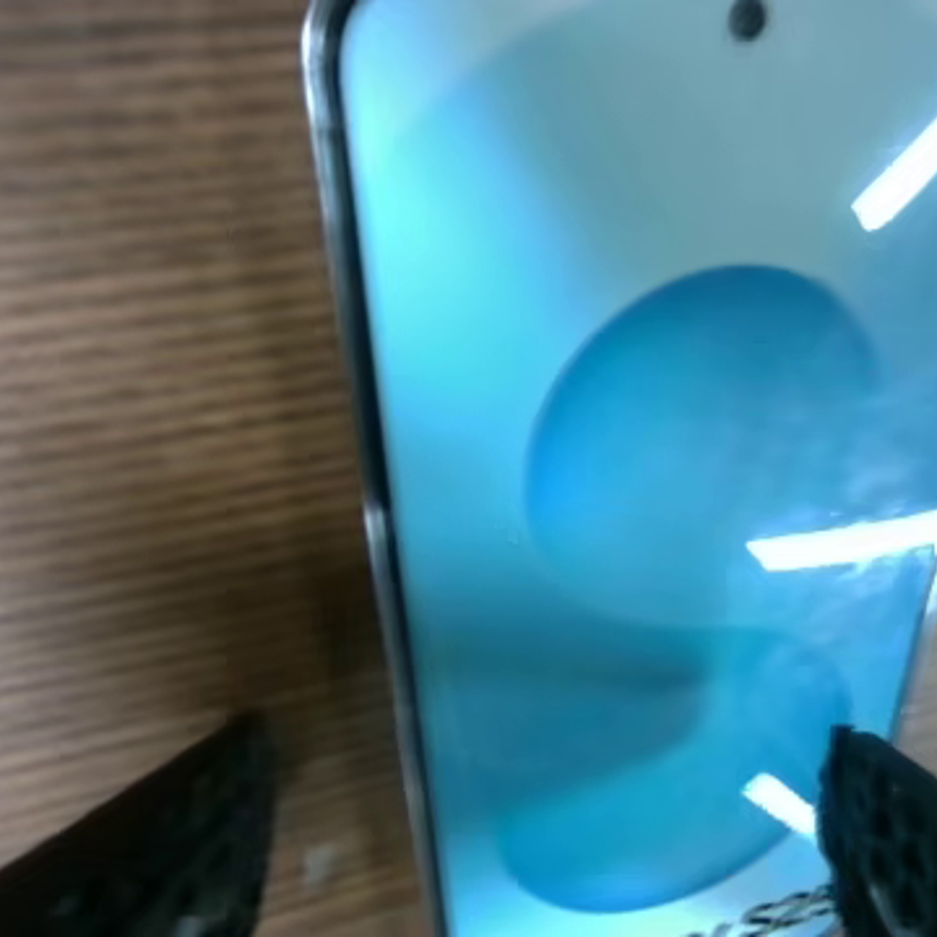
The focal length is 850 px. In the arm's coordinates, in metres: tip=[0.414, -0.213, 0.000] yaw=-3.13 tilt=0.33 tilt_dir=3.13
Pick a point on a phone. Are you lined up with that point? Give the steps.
Phone: pixel (678, 196)
Spot straight below the gripper: (534, 727)
Gap right in the image: about 0.014 m
Gap up in the image: about 0.062 m
Image right, in the arm's axes = (cos(yaw), sin(yaw)) = (cos(-3.13), sin(-3.13)) = (-1.000, -0.012)
Image up, in the arm's axes = (-sin(yaw), cos(yaw)) = (0.012, -1.000)
Move = gap right * image right + gap up * image up = 0.014 * (-1.000, -0.012) + 0.062 * (0.012, -1.000) = (-0.013, -0.062) m
Goal = tip + move = (0.414, -0.213) + (-0.013, -0.062) = (0.401, -0.275) m
Length of the move = sqrt((-0.013)^2 + (-0.062)^2) = 0.063 m
Lined up (within 0.02 m)? 0.063 >= 0.02, so no
